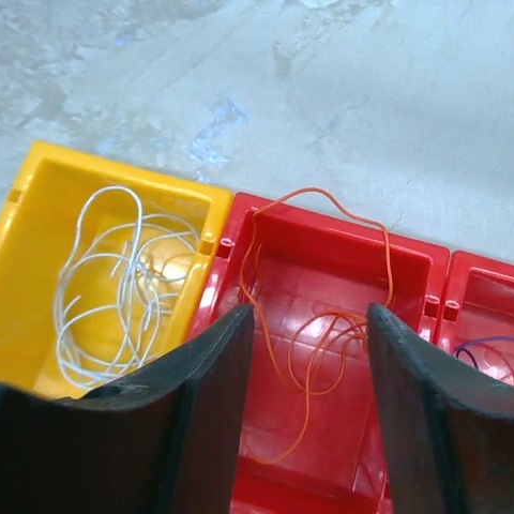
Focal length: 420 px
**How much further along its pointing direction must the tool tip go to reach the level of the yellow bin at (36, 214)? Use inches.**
Around 3.6 inches forward.

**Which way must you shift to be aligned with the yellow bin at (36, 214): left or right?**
Left, as far as I can tell.

